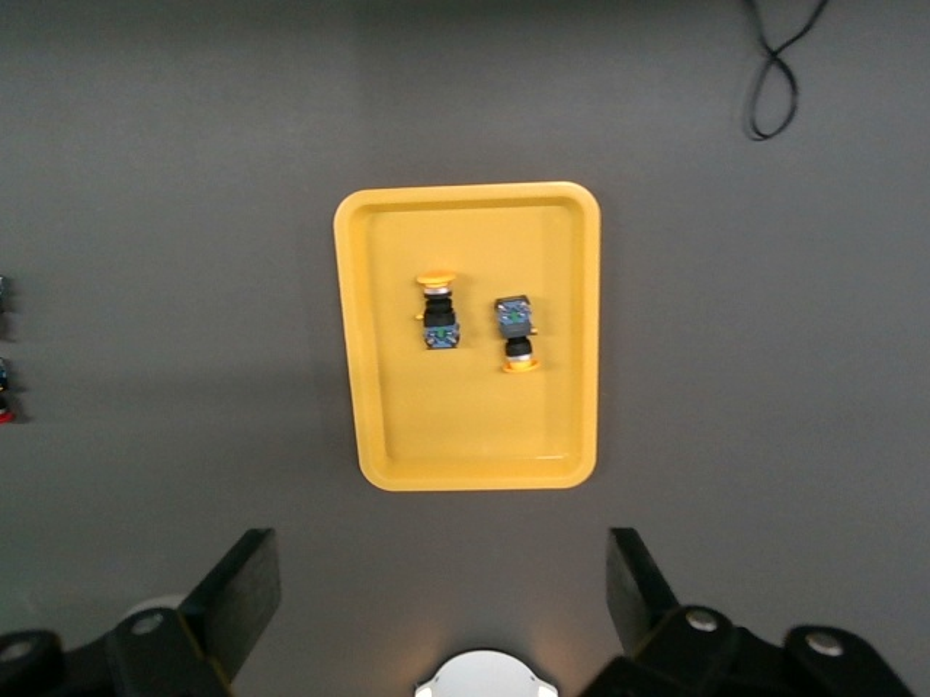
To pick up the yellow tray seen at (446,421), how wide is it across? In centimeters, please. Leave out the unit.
26.6
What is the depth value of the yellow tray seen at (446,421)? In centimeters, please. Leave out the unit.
65.2
